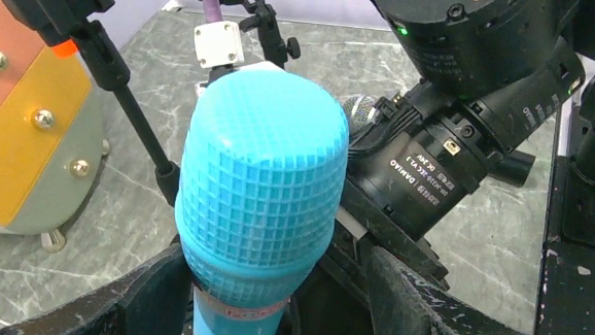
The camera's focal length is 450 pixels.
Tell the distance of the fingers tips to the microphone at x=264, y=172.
~6.2 centimeters.
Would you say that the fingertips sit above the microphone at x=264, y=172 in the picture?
No.
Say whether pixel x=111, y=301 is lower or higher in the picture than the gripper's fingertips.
Lower.
